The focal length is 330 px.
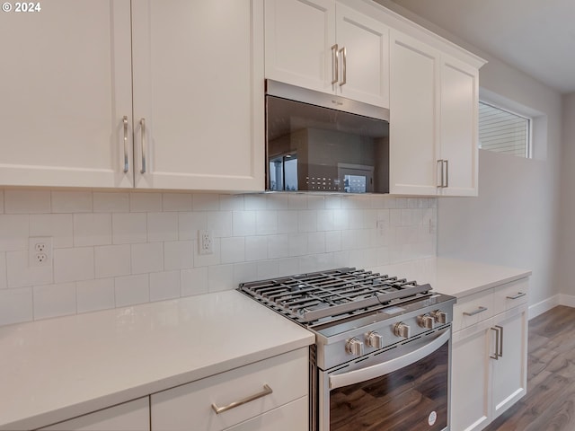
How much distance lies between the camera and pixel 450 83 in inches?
80.7

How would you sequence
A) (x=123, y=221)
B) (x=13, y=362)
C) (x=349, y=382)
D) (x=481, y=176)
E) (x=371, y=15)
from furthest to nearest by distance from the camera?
(x=481, y=176) > (x=371, y=15) > (x=123, y=221) > (x=349, y=382) > (x=13, y=362)

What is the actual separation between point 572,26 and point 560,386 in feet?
8.99

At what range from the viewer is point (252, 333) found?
1083mm

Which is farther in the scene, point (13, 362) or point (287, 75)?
point (287, 75)

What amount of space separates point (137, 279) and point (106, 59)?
836mm

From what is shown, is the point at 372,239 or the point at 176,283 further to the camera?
the point at 372,239

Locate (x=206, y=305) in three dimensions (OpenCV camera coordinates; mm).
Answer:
(-340, 378, 1373)

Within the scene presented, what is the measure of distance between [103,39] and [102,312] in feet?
3.22

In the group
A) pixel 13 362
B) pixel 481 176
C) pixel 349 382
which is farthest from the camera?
pixel 481 176

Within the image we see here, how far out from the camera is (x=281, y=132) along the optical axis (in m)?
1.33

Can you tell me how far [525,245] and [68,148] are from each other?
4257 millimetres

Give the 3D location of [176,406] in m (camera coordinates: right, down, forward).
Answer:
(-0.29, 0.50, 0.86)

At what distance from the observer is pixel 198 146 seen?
1181 mm

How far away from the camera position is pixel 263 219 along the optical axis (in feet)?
5.58

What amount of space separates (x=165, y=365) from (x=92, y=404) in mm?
180

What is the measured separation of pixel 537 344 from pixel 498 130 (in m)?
2.19

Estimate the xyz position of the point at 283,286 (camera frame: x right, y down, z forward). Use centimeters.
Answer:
(-2, 35, 159)

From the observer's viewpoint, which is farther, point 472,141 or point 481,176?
point 481,176

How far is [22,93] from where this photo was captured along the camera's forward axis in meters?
0.92

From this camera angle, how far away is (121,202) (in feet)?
4.40

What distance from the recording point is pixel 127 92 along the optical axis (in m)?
1.05

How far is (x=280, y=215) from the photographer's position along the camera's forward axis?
5.78ft
